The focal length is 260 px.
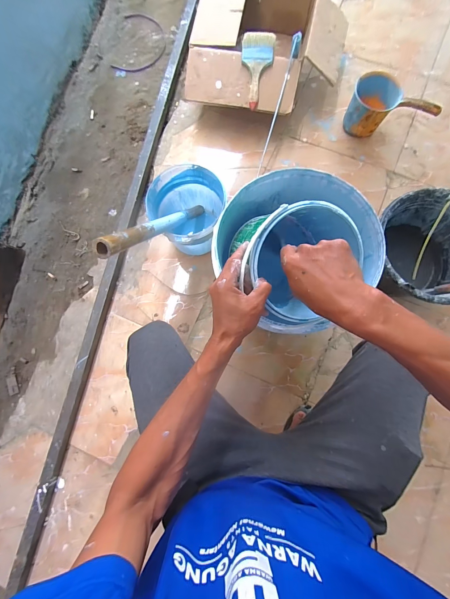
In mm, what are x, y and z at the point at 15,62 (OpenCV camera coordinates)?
(-621, -702, 772)

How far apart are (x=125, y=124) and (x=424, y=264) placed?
111.7 centimetres

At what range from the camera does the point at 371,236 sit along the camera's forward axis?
494 mm

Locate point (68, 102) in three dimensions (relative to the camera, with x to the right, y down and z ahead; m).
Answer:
(-0.588, -0.742, 0.980)

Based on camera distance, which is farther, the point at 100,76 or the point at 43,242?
the point at 100,76

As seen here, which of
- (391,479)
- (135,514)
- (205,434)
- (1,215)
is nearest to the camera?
(135,514)

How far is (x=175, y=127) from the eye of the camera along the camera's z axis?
3.071ft

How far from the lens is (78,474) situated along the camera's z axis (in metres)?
0.763

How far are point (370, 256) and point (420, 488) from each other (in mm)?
716

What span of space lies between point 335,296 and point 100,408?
775mm

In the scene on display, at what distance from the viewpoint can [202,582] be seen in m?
0.245

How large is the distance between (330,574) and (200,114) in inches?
45.88

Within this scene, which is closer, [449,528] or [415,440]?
[415,440]

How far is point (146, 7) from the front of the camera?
3.462 ft

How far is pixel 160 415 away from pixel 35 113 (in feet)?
3.561

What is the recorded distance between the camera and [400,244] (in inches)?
32.32

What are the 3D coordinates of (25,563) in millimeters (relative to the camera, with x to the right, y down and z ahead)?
(-550, 729, 700)

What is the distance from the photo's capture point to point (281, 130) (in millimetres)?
909

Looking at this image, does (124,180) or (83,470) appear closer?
(83,470)

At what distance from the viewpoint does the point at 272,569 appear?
9.18 inches

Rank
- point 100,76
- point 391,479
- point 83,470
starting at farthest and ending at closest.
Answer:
point 100,76 > point 83,470 > point 391,479

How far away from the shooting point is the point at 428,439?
722 mm

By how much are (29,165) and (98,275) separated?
1.530 ft
